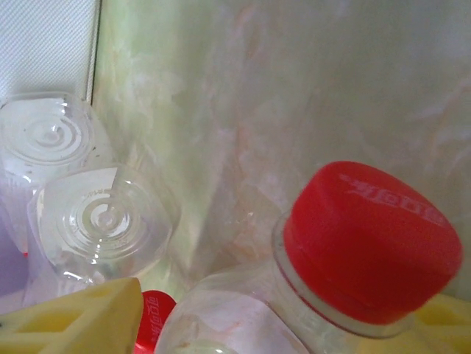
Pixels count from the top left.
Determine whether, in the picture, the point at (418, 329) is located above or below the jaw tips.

below

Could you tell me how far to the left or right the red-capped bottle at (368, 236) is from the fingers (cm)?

1.9 cm right

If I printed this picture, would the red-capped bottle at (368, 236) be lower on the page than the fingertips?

no

